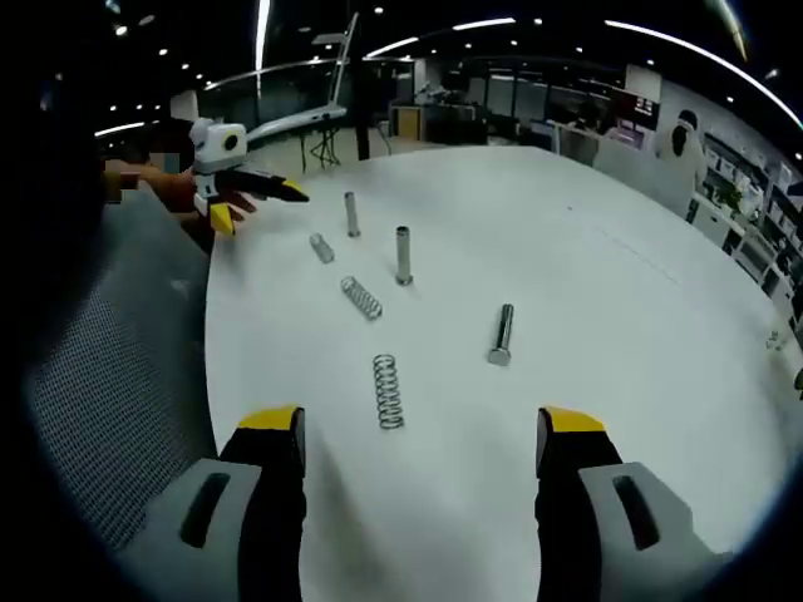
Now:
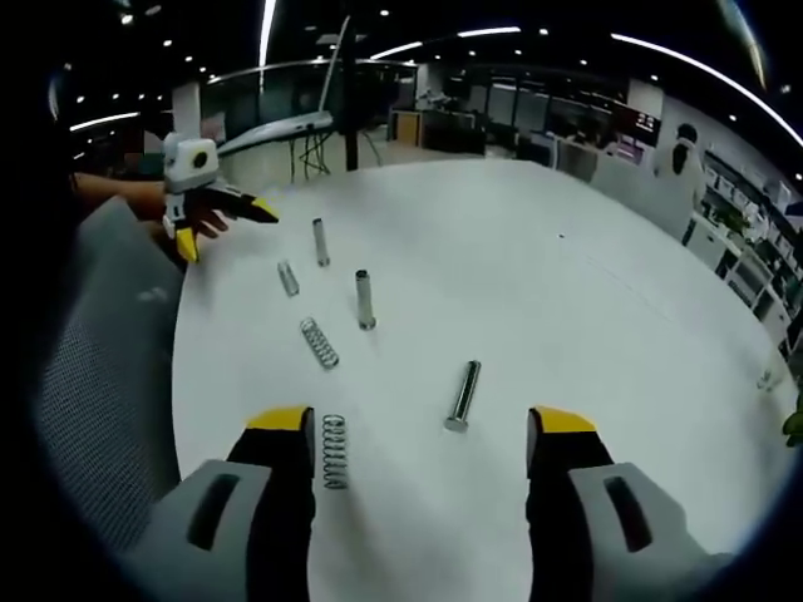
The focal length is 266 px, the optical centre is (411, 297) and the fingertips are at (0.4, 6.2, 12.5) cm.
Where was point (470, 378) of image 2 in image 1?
[506, 318]
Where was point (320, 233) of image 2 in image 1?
[352, 206]
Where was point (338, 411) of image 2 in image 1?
[388, 352]
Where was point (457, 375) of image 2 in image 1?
[493, 319]
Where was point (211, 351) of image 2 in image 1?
[248, 318]
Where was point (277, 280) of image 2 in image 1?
[311, 251]
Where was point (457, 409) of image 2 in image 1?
[498, 343]
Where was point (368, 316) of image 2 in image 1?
[405, 273]
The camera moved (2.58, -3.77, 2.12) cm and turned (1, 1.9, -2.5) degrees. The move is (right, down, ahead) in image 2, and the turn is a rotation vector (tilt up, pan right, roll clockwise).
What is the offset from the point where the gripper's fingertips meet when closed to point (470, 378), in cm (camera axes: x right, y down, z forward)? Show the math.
In image 1: (506, 318)
Lens distortion: small
Corrected for the turn = (506, 318) rotated by (-1, -1.9, 2.5) degrees = (495, 326)
Disparity in y = 326 - 378 = -52 px
Pixels from centre = 326 - 297 = 29 px
Depth = (focal length × move down - pixels from centre × move ahead) / disparity = (266 × (-3.77) - 29 × 2.12) / (-52) = (-1002.82 - 61.48) / (-52) = -1064.3 / (-52) = 20.5 cm
Right of the camera ≈ 4.8 cm
Down from the camera ≈ 6.5 cm
Offset = (right, down, depth) - fingertips = (4.8, 6.5, 20.5) - (0.4, 6.2, 12.5) = (4.4, 0.3, 8.0) cm
Between the fingers? no
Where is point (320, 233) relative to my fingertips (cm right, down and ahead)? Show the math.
In image 1: (352, 206)
Lens distortion: too large to triangulate
Estimated depth ≈ 28.1 cm
Right of the camera ≈ -10.2 cm
Down from the camera ≈ -7.2 cm
Offset = (right, down, depth) - fingertips = (-10.2, -7.2, 28.1) - (0.4, 6.2, 12.5) = (-10.6, -13.4, 15.6) cm
Between the fingers? no
